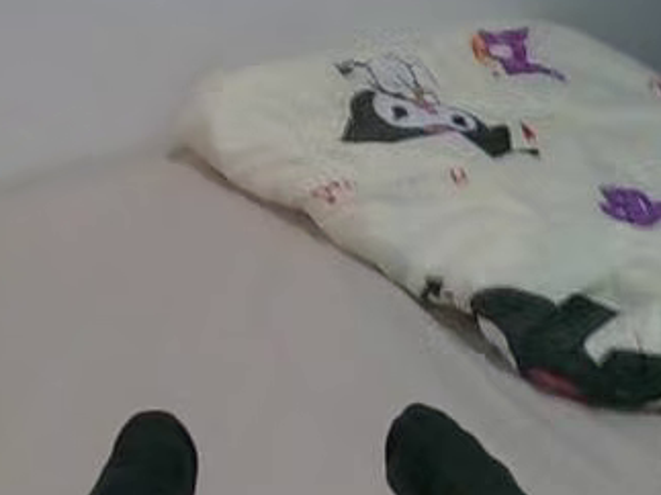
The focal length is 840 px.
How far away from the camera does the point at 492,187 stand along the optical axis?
85.5 centimetres

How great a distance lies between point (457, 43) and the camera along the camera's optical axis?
3.825 feet

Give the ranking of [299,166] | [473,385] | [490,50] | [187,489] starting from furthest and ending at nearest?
[490,50] > [299,166] > [473,385] > [187,489]

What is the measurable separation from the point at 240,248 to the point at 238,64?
30.1 cm

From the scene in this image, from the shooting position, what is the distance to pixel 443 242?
771 millimetres

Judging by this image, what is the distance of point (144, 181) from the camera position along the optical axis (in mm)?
932

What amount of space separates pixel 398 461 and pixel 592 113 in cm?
102.9

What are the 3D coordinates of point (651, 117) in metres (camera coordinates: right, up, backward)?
(0.385, 0.154, -1.080)

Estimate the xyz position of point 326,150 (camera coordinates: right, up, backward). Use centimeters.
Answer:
(-0.7, 10.1, -90.4)

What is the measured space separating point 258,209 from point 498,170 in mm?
249

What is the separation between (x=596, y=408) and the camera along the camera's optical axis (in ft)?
2.178

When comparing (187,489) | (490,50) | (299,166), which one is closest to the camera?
(187,489)

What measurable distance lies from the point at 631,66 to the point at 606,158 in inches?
12.59

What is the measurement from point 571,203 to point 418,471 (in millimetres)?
788

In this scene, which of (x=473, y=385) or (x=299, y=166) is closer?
(x=473, y=385)

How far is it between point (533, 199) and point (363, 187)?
0.164 metres

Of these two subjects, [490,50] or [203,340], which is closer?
[203,340]

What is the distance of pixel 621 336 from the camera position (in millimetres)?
661

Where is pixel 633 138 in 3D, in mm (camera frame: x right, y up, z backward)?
(342, 122, -1014)

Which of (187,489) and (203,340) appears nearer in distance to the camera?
(187,489)

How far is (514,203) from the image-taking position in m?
0.832

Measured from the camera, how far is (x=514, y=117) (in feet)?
3.366

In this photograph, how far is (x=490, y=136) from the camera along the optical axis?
38.08 inches
